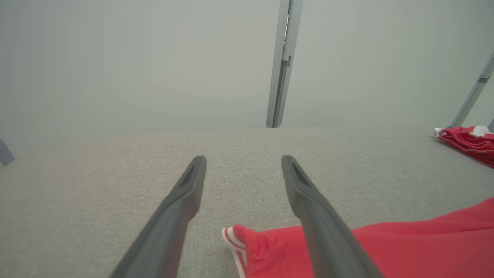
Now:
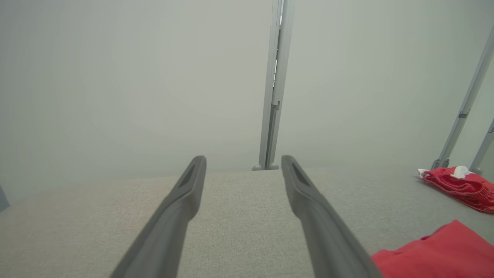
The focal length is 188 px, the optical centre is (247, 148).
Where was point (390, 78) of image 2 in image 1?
[412, 33]
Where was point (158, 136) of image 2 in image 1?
[162, 93]
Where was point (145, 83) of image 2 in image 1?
[146, 34]
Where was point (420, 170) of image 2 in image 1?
[437, 129]
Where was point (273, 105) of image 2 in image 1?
[283, 61]
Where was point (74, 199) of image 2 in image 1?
[81, 150]
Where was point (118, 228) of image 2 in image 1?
[129, 174]
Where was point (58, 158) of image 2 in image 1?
[62, 117]
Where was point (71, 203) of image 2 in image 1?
[79, 153]
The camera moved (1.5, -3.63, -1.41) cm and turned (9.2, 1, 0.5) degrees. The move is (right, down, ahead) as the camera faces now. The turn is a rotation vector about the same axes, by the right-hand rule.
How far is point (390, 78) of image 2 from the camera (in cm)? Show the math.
Same point in image 1: (412, 33)
Lens distortion: too large to triangulate
Depth by eye ~ 75.2 cm
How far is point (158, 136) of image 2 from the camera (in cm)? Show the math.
Same point in image 1: (162, 93)
Lens distortion: small
With the camera's turn undone = (162, 93) rotated by (-9.2, -1, -0.5) degrees = (161, 125)
Parallax in y = 125 - 136 = -11 px
Pixels from centre = 125 - 148 = -23 px
Depth = (focal length * move down - pixels from centre * move ahead) / parallax = (188 * (-3.63) - (-23) * (-1.41)) / (-11) = (-682.44 - 32.43) / (-11) = -714.87 / (-11) = 65.0 cm
